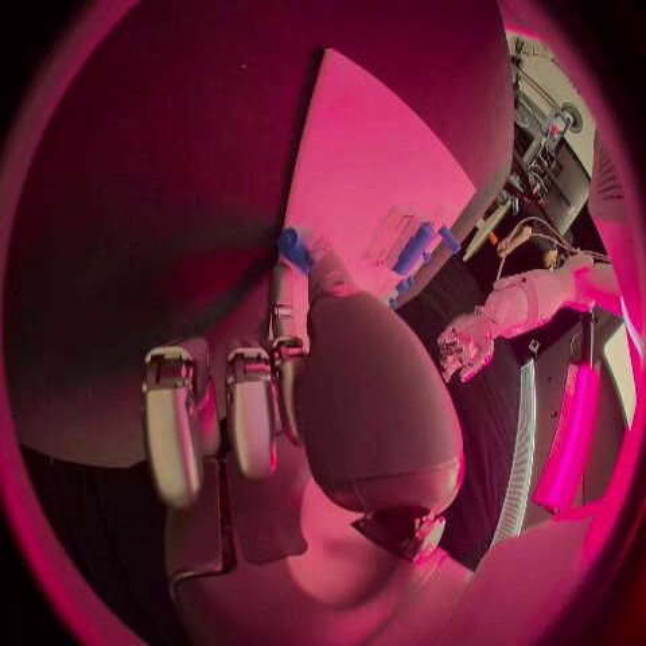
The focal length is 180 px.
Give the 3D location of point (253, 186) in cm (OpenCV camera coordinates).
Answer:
(-3.2, -5.3, 7.7)

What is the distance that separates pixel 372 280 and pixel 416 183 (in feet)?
0.424

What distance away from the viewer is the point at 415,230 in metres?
0.172

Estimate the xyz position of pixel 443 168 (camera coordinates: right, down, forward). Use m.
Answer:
(0.136, -0.135, 0.145)

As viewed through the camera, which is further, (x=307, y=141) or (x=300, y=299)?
(x=300, y=299)

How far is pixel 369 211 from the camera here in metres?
0.140

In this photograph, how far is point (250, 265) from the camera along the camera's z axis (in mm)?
114

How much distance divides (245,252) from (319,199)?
5.4 cm

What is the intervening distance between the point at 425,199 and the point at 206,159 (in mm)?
216

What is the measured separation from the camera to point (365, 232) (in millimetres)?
159

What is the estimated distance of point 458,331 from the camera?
33.9 cm

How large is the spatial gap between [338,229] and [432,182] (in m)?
0.128

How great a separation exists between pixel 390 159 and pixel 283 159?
0.084 meters

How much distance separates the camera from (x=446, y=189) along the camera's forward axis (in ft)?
0.587

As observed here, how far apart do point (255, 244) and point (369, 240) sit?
0.385 feet

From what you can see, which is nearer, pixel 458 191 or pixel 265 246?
pixel 265 246

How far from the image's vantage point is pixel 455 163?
0.485 ft

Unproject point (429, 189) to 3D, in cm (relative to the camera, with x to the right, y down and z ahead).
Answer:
(12.4, -11.9, 16.1)

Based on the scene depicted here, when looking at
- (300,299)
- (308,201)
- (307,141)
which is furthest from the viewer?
(300,299)

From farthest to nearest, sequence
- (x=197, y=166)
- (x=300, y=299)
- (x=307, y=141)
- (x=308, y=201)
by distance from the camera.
1. (x=300, y=299)
2. (x=308, y=201)
3. (x=307, y=141)
4. (x=197, y=166)

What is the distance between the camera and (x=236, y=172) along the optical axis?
66 millimetres

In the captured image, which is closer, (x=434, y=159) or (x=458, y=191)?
(x=434, y=159)

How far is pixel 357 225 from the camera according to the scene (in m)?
0.146
